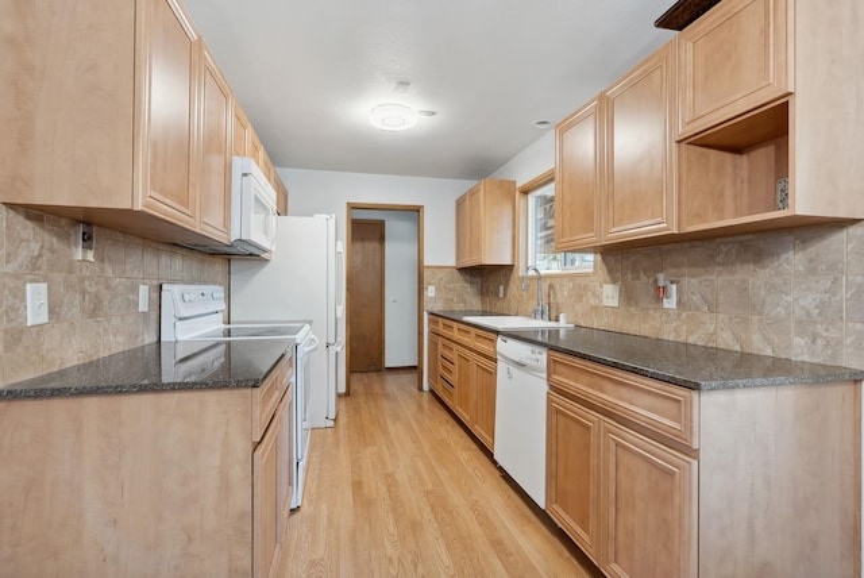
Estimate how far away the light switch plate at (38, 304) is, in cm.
121.0
